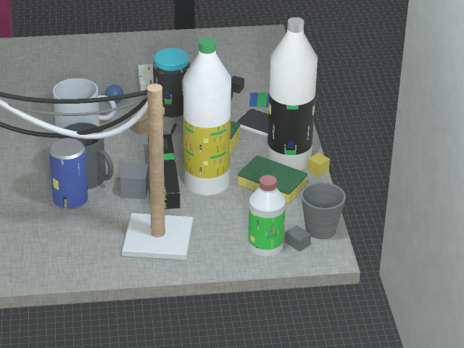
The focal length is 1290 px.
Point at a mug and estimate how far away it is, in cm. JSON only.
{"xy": [78, 91], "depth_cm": 265.4}
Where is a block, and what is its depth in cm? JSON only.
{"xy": [318, 164], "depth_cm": 249.8}
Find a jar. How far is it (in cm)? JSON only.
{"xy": [171, 79], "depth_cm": 261.4}
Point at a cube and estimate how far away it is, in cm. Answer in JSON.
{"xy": [134, 181], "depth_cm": 242.6}
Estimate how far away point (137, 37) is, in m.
2.938
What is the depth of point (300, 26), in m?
2.371
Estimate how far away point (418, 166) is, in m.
3.013
